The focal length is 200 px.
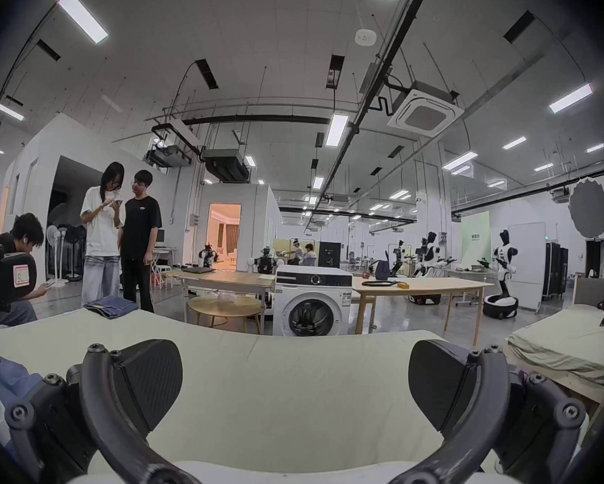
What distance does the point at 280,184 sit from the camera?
30.413ft

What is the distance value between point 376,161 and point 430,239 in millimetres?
5881

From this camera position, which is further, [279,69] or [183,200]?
[183,200]

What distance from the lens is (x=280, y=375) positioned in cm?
61.5

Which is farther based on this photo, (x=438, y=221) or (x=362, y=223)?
(x=362, y=223)

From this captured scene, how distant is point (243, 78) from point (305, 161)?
17.619ft

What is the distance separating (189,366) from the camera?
55.9 cm

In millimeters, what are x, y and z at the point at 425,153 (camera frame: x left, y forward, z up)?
(-4516, 6101, 3227)

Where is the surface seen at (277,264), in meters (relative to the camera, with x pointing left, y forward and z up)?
(0.370, 2.983, -0.334)

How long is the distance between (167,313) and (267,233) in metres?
4.814

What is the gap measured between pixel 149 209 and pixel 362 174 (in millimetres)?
9667

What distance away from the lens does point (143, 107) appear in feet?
14.368

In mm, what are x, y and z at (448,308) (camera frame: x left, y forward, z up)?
(-2015, 2222, -901)

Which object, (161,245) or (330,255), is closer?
(161,245)

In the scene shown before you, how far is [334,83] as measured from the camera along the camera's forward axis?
4.245 metres

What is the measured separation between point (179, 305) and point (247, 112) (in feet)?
19.241

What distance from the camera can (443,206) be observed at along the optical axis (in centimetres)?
588.9

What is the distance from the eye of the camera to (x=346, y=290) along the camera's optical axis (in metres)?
1.501

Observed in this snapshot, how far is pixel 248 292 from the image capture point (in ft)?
5.077

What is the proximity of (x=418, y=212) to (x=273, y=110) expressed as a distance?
596.9 cm

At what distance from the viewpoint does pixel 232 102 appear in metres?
5.015

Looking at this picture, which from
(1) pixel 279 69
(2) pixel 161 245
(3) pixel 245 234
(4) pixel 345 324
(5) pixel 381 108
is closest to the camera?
(4) pixel 345 324

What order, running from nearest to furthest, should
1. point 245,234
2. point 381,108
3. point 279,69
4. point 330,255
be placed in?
1. point 381,108
2. point 279,69
3. point 245,234
4. point 330,255
